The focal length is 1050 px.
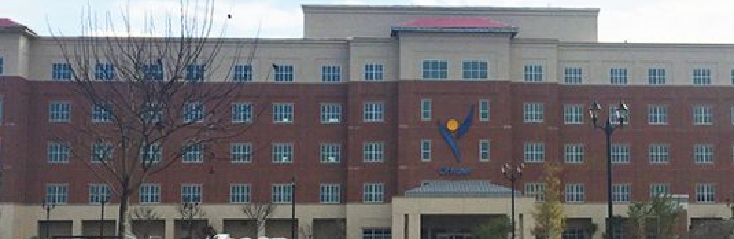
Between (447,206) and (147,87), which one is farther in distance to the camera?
(447,206)

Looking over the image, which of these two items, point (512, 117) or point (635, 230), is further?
point (512, 117)

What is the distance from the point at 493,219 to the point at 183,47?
58488 millimetres

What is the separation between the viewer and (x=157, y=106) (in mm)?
15029

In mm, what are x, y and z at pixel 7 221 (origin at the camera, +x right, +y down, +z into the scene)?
(-25534, 7295, 77029)

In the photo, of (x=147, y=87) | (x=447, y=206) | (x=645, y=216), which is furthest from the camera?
(x=447, y=206)

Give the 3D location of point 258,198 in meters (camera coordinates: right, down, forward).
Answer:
(-8.05, 5.90, 79.20)

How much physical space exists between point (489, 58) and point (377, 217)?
1450cm

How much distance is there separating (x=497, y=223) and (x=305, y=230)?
18.9m

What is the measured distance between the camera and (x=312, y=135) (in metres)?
80.5

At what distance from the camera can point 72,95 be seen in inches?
3108

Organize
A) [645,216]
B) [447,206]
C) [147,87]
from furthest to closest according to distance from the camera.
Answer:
[447,206] > [645,216] > [147,87]

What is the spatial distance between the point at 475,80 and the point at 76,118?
95.7 feet

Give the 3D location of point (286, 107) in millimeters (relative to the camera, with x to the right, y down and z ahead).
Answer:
(-6120, -887, 80571)

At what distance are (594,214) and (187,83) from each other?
64.7 metres

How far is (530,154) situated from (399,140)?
1011cm

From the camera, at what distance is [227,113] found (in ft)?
77.9

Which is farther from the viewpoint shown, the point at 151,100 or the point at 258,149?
the point at 258,149

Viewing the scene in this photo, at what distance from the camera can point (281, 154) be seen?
80.5m

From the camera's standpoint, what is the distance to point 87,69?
16007 mm

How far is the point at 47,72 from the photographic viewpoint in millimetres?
80762

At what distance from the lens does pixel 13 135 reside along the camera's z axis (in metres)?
78.2

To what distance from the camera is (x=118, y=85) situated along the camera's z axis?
911 inches
